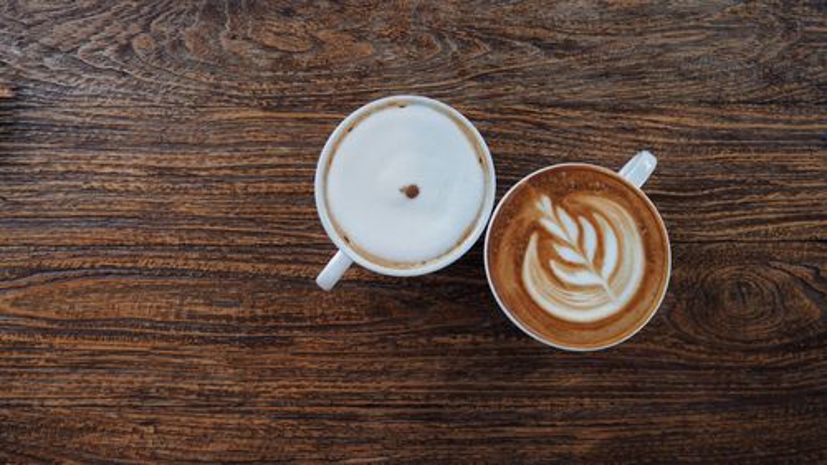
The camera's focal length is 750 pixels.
gripper aperture needed for the cup with latte art @ 579,254?
=> 9.5 centimetres
gripper aperture needed for the cup with white milk foam @ 402,187?
=> 8.8 centimetres
gripper aperture needed for the white ceramic cup @ 635,182?
=> 10.0 centimetres
